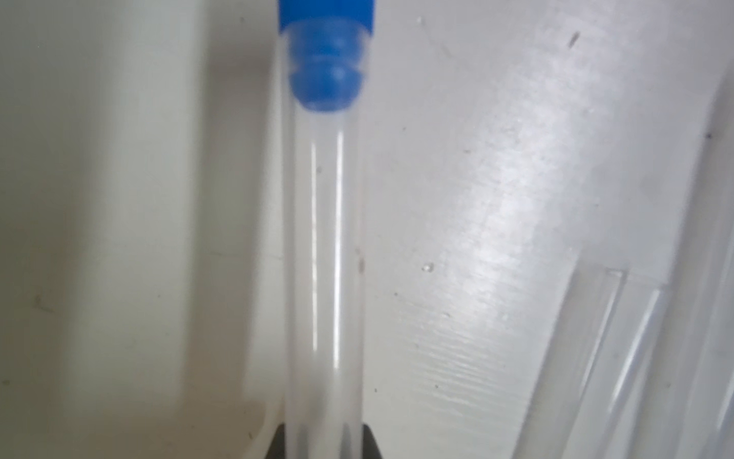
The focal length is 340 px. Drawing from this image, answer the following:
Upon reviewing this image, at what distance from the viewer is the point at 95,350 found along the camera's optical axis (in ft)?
0.296

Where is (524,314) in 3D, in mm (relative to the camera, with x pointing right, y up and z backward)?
(46, -24, -108)

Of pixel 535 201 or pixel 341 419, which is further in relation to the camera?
pixel 535 201

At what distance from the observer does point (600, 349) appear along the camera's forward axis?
0.377 feet

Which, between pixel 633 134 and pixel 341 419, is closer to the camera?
pixel 341 419

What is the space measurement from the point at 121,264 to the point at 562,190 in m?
0.122

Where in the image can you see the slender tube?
(323,287)

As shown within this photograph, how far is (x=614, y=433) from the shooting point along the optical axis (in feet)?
0.406

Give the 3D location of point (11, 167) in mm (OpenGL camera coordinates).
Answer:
(-91, 15, -78)

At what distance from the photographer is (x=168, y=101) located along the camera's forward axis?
0.265ft

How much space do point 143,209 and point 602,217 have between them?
0.412 feet

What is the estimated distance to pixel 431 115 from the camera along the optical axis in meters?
0.091

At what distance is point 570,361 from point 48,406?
0.532 feet

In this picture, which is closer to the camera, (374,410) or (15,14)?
(15,14)

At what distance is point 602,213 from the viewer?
0.343ft

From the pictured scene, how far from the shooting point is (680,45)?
0.098 metres

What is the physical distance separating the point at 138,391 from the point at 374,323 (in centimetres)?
7.5

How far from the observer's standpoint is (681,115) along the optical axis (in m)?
0.102
